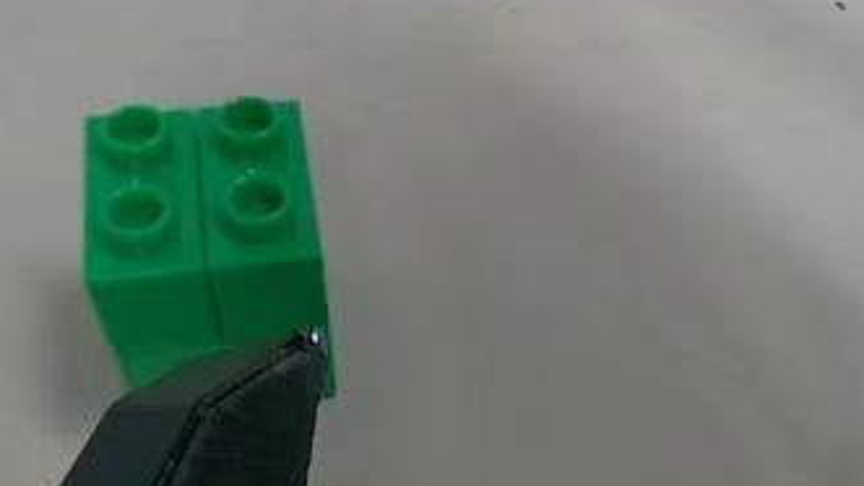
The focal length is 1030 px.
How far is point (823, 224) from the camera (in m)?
0.21
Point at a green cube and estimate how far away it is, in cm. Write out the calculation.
Pixel: (204, 235)
Edge pixels: (84, 254), (315, 217)
Size in the image = √((315 − 84)² + (254 − 217)²) = 234 px
True size ≈ 3.0 cm
Depth = focal length × true size / size in the image = 1030 × 3.0 / 234 = 13.2 cm
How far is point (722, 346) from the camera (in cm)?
18.4
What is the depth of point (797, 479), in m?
0.17
